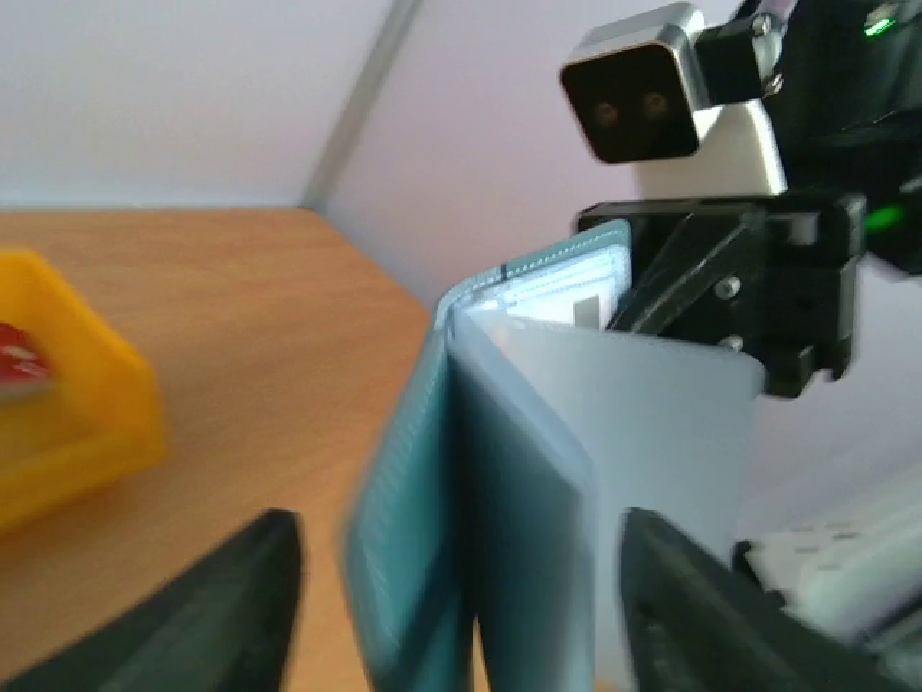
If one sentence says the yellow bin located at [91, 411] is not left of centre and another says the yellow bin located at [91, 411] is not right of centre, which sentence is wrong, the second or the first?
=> the first
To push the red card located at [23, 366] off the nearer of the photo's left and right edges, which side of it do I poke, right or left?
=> right
